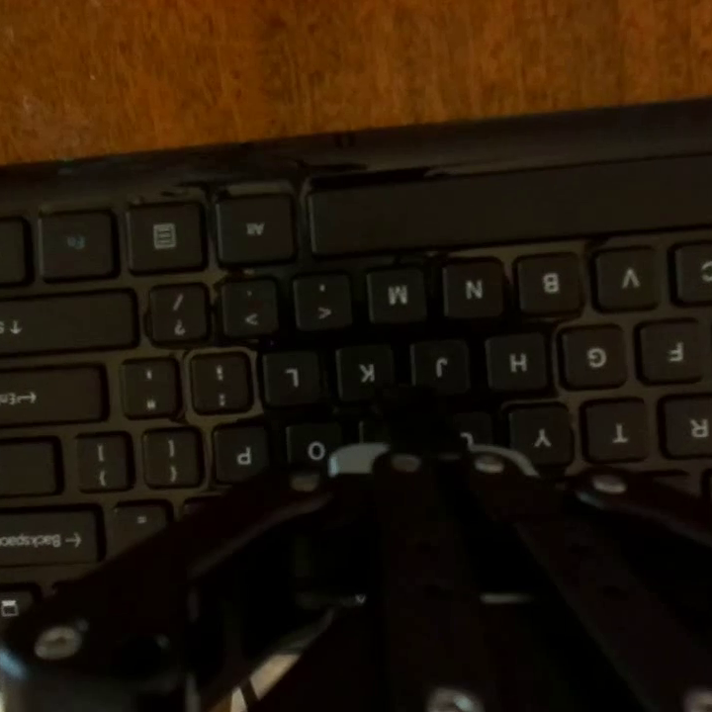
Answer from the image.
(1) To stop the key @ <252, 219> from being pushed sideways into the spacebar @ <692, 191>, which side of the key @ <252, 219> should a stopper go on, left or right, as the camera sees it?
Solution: Right.
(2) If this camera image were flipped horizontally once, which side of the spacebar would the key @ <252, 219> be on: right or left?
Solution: Right.
